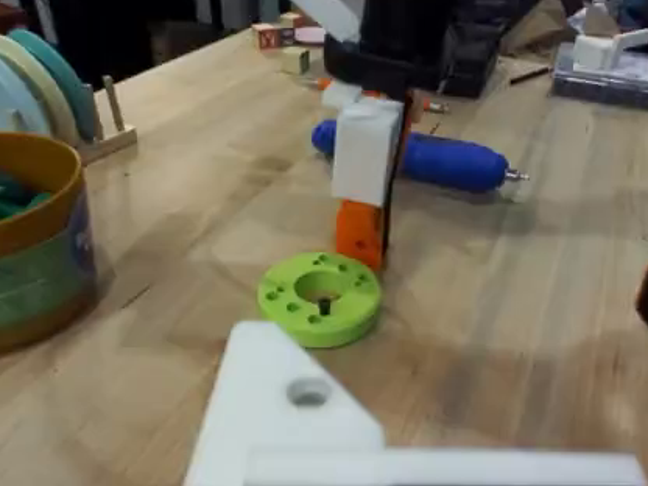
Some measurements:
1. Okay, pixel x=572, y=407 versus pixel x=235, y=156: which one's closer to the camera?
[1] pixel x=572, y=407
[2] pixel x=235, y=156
[1] pixel x=572, y=407
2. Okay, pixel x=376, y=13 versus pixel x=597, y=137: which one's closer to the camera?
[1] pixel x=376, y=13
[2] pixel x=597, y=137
[1] pixel x=376, y=13
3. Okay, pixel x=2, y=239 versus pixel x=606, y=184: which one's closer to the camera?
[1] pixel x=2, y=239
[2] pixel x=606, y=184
[1] pixel x=2, y=239
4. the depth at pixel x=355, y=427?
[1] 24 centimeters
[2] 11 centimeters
[2] 11 centimeters
